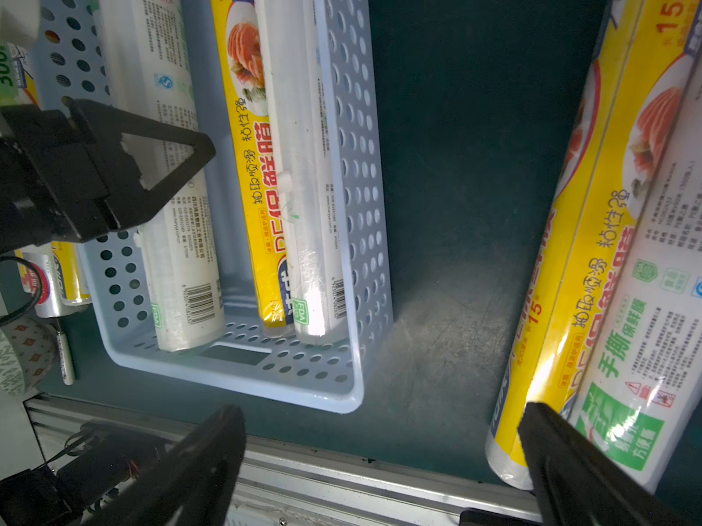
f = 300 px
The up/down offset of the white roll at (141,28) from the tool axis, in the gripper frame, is 12.9 cm up.
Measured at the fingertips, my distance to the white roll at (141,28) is 27.3 cm.
